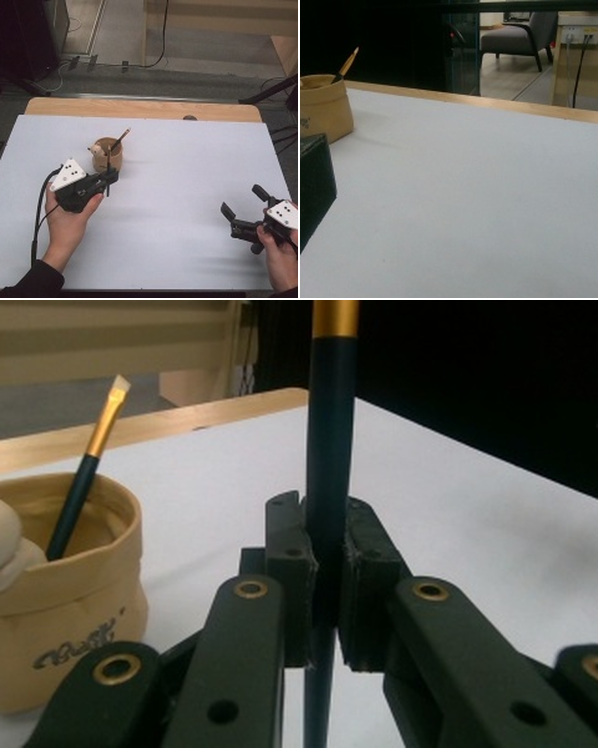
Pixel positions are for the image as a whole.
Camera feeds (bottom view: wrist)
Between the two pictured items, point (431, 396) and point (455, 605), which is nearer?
point (455, 605)

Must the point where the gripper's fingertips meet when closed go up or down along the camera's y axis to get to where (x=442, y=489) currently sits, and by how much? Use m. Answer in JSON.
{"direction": "up", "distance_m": 0.036}

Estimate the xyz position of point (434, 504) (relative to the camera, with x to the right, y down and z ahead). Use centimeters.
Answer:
(12.6, -1.8, 38.7)

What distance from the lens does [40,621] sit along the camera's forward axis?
0.144 meters

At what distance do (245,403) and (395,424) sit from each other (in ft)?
0.672

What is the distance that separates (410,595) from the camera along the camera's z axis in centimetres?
7.3

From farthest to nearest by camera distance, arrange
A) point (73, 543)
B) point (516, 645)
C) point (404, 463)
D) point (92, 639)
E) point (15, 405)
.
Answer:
1. point (15, 405)
2. point (404, 463)
3. point (516, 645)
4. point (73, 543)
5. point (92, 639)

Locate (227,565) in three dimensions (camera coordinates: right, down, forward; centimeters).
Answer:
(-4.8, 2.8, 26.7)

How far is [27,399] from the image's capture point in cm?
195.3

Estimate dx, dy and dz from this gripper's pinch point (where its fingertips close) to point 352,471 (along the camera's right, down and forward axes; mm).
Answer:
(50, -55, 299)

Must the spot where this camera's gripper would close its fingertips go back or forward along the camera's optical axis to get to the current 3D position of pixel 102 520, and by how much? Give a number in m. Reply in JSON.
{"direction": "forward", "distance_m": 0.081}

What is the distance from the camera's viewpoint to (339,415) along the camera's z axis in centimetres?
8.2

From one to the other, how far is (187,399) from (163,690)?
2.222 m

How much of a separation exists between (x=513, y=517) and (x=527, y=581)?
0.306 feet

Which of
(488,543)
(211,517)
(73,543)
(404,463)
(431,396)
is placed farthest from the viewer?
(431,396)

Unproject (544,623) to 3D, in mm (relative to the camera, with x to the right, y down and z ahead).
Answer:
(165, 67, 282)

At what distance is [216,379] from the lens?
1.874 metres

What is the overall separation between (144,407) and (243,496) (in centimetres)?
200.7

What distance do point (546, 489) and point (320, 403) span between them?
45.3cm

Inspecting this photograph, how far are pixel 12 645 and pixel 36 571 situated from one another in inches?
1.34

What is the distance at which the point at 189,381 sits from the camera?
2.032 meters

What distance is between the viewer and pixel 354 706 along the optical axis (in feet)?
0.666

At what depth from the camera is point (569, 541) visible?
0.372 metres

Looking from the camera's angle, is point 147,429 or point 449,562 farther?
point 147,429

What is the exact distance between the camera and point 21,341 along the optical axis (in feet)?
4.045

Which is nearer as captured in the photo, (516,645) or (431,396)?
(516,645)

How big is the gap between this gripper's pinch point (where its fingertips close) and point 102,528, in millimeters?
129
